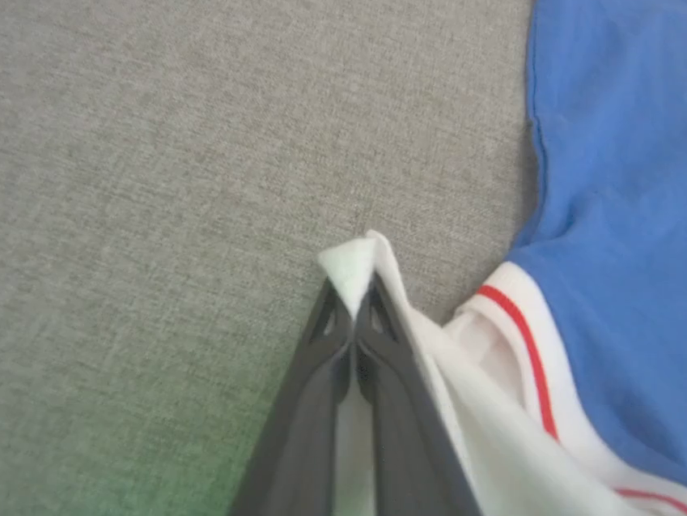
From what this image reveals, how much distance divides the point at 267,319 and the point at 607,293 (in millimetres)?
95

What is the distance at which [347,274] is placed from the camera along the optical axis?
0.087 m

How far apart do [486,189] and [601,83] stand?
0.078 m

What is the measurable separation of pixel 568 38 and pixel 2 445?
0.235m

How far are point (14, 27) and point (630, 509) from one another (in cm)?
21.3

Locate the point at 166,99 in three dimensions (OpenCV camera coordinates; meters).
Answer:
(-0.053, -0.048, 0.116)

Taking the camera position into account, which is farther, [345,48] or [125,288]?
[345,48]

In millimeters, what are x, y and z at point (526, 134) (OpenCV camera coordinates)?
(67, -46, 144)

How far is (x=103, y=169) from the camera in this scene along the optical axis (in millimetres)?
105

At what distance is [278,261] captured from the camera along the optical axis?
0.105 metres

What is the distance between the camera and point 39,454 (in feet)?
0.265

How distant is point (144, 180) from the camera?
0.106 meters

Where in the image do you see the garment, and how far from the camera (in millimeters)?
[672,245], 128 millimeters

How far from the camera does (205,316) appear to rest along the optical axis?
0.317 ft

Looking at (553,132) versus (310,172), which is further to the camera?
(553,132)

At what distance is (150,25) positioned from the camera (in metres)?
0.126

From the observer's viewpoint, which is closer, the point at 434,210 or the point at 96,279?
the point at 96,279

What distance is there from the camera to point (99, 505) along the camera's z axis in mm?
80
